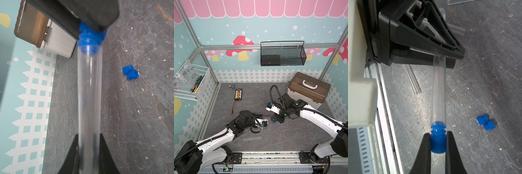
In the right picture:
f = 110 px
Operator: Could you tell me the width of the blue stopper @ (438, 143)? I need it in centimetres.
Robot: 1.4
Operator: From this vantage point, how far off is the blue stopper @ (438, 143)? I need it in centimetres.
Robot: 8.7
